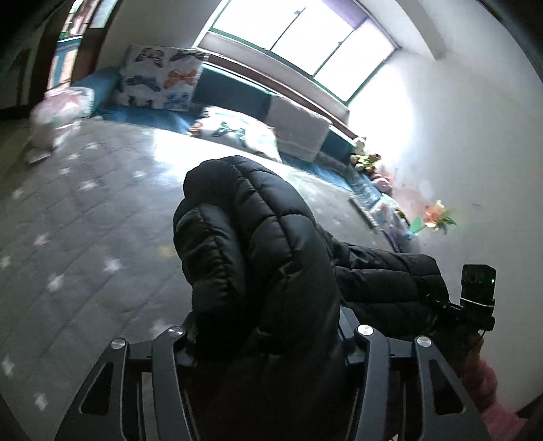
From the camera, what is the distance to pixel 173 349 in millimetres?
66

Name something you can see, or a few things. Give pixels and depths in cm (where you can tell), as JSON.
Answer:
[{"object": "black puffer jacket", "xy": [258, 258], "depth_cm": 9.0}, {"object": "grey quilted bed cover", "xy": [85, 237]}, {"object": "white cushion", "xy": [299, 125], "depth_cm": 178.2}]

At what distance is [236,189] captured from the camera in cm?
10.8

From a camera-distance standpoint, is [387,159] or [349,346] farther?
[387,159]

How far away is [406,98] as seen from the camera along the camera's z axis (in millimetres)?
1926

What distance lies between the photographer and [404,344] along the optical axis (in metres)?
0.067

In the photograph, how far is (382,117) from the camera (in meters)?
2.318

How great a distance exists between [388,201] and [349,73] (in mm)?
2143

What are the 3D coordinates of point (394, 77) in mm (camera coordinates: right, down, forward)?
(1766, -2274, 2024)

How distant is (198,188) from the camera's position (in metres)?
0.117

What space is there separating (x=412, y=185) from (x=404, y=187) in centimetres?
10.7

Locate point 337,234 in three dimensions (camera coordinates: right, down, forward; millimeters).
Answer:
(209, 5, 662)

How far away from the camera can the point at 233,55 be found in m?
1.686

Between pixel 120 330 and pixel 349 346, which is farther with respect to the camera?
pixel 120 330

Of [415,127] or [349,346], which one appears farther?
[415,127]

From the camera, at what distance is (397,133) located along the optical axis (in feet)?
6.993

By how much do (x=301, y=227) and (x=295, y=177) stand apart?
28.04 inches

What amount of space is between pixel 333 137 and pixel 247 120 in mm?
1238
